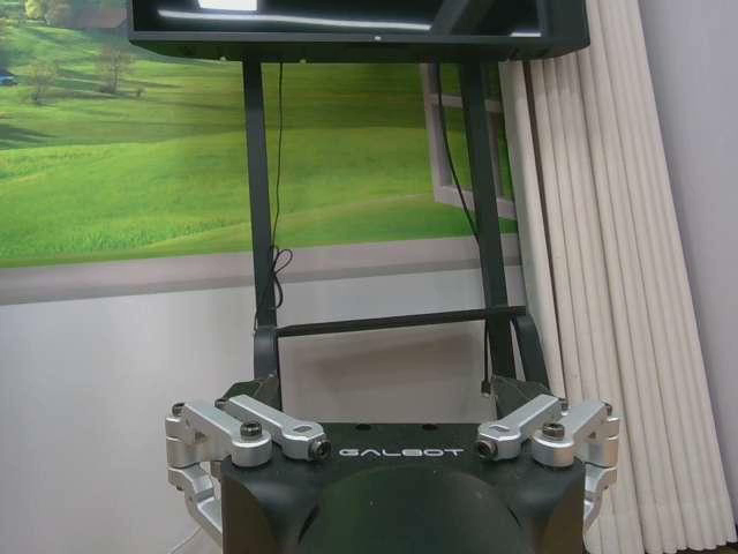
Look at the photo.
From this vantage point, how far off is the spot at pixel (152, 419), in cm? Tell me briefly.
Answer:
The spot at pixel (152, 419) has a depth from the camera of 103.5 centimeters.
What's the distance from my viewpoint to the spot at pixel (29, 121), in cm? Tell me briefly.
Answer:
The camera is separated from the spot at pixel (29, 121) by 107.0 centimeters.
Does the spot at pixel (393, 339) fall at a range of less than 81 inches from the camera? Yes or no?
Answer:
yes
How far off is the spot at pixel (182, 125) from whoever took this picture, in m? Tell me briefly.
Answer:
From the lens, the spot at pixel (182, 125) is about 1.106 meters away.
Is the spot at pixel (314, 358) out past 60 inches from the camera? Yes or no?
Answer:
no
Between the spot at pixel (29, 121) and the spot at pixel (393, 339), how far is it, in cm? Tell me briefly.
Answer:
Going straight from the spot at pixel (393, 339) to the spot at pixel (29, 121) covers 101.6 centimeters.
